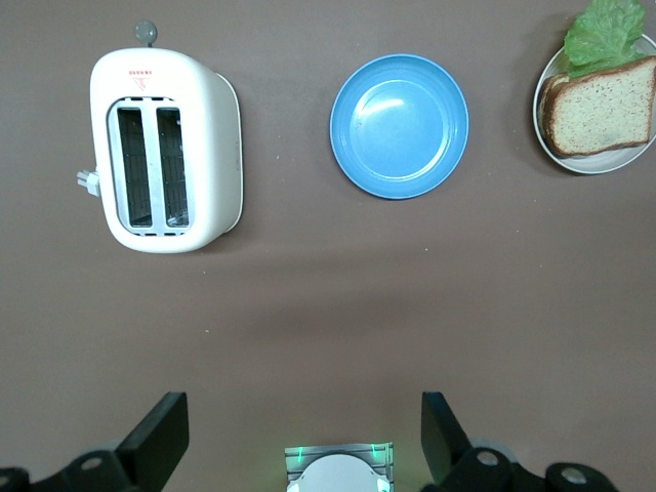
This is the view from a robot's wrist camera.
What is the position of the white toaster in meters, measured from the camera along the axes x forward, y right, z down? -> 0.459, -0.190, -0.082
